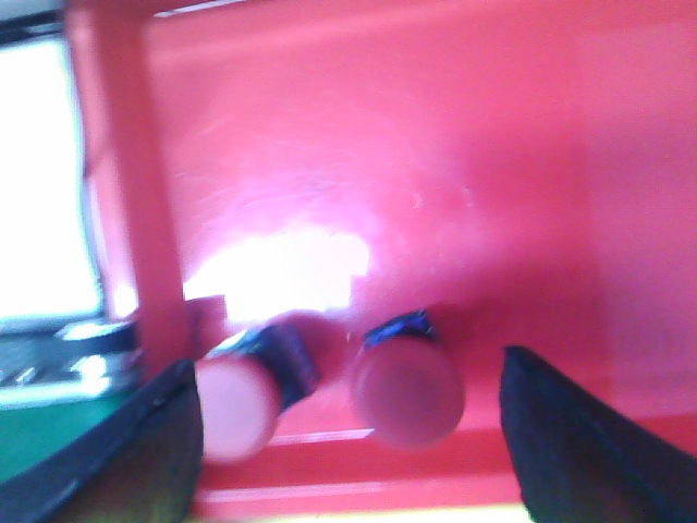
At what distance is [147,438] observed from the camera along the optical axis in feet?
0.288

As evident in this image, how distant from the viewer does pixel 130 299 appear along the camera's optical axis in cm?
23.7

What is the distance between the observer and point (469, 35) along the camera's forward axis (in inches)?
9.55

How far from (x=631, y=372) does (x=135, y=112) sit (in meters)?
0.253

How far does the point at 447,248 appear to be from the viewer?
0.250 metres

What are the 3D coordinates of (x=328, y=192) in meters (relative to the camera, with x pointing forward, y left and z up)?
(0.255, 0.008, 0.027)

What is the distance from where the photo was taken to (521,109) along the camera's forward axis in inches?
9.53

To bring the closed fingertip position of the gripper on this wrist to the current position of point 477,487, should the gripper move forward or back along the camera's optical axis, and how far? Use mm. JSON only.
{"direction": "forward", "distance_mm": 107}

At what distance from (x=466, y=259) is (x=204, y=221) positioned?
0.418 feet

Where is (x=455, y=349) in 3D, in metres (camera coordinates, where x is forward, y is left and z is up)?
(0.250, -0.052, -0.047)

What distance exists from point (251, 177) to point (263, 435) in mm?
126

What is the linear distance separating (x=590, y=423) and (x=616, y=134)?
0.191 meters

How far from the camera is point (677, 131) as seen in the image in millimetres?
234

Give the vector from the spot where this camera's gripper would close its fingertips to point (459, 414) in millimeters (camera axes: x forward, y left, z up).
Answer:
(58, -34, -22)

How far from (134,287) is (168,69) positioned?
106 millimetres

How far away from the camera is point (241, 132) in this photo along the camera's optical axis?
25.9cm

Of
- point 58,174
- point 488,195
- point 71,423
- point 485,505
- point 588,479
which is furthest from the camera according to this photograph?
point 58,174

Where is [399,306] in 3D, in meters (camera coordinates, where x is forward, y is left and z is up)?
(0.253, -0.026, -0.027)

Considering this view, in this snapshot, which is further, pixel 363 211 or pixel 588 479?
pixel 363 211

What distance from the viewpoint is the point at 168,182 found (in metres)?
0.261

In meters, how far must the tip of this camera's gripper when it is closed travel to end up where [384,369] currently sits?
0.061

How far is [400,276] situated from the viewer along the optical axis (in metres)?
0.253

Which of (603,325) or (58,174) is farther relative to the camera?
(58,174)

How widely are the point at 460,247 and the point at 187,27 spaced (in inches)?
6.53

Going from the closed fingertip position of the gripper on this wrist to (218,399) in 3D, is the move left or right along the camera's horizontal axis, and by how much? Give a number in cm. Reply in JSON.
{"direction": "left", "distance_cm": 4.6}

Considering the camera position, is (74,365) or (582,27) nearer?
(74,365)

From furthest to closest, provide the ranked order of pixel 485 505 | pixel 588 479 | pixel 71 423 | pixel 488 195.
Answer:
pixel 488 195 > pixel 485 505 > pixel 71 423 > pixel 588 479
